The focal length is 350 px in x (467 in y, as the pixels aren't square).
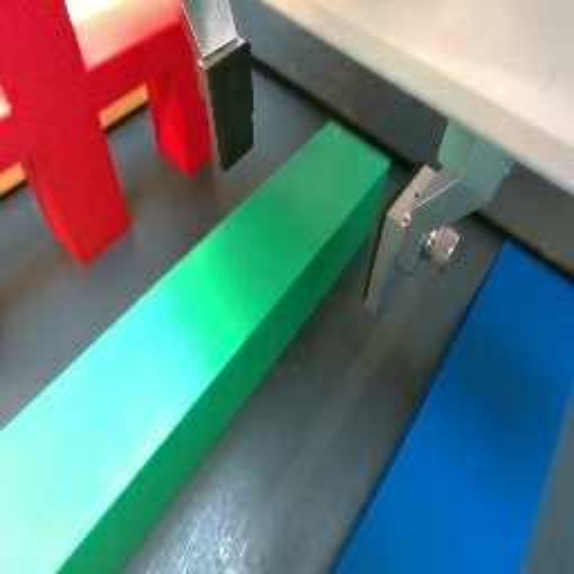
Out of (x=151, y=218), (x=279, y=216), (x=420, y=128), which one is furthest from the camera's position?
(x=420, y=128)

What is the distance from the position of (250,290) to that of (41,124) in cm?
9.4

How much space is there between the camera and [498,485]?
4.05 inches

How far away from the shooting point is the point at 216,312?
0.411 ft

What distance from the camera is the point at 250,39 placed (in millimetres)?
271

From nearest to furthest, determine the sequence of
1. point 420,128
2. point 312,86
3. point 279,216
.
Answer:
point 279,216 < point 420,128 < point 312,86

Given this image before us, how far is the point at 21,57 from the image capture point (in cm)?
12.0

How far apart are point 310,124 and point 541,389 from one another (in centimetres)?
18.2

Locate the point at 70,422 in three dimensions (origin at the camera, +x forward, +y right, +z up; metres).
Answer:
(0.104, -0.063, -0.031)

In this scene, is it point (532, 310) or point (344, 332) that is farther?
point (344, 332)

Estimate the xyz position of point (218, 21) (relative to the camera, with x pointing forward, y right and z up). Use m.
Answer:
(0.128, -0.023, 0.074)

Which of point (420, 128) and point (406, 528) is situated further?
point (420, 128)

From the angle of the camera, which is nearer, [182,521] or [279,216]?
[182,521]

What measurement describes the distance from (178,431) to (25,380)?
0.09 m

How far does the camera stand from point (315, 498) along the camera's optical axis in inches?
5.24

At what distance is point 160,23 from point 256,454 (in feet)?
0.49

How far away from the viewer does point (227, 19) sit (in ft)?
0.42

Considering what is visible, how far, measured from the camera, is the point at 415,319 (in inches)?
6.86

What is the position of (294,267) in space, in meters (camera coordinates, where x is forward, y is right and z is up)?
(0.137, 0.006, 0.005)

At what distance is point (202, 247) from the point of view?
139 millimetres

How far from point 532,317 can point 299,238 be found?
3.64 inches

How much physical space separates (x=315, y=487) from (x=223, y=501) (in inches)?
1.39

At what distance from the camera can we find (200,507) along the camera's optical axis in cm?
12.9
